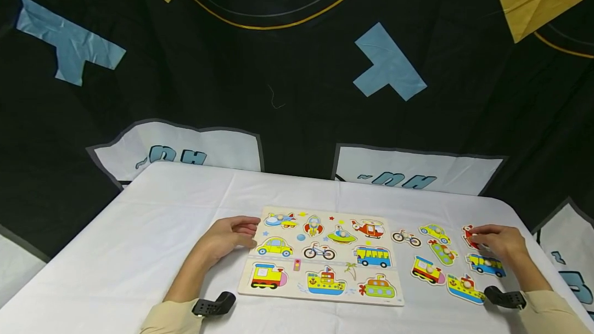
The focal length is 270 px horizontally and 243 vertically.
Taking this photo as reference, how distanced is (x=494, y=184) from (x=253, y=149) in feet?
2.145

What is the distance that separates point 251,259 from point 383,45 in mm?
509

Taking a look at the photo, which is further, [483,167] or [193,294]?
[483,167]

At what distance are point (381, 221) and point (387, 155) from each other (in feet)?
0.605

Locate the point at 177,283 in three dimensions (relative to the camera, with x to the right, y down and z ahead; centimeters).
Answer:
(-17.8, 19.5, 42.2)

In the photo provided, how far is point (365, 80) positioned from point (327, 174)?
0.303m

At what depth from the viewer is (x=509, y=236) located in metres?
0.491

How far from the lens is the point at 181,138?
0.710 meters

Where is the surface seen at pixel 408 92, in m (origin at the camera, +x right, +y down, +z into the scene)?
(0.226, -0.170, 0.521)

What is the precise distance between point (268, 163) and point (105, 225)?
376mm

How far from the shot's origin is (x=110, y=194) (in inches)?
25.63

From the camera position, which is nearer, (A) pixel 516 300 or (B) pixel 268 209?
(A) pixel 516 300

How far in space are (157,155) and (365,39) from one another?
2.036ft

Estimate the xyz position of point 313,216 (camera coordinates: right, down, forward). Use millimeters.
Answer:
(39, 130, 625)

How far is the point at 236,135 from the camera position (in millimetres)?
676

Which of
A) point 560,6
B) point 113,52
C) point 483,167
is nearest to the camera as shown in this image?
point 560,6

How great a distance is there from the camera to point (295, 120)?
0.601 metres

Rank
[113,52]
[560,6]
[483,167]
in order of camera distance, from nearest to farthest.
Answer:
[560,6] → [113,52] → [483,167]

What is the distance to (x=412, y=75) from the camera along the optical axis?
496 millimetres

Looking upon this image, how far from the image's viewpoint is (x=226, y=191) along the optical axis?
2.259 feet

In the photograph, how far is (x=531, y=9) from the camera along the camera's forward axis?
15.55 inches

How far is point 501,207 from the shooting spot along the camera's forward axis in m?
0.678

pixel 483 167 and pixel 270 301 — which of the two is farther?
pixel 483 167
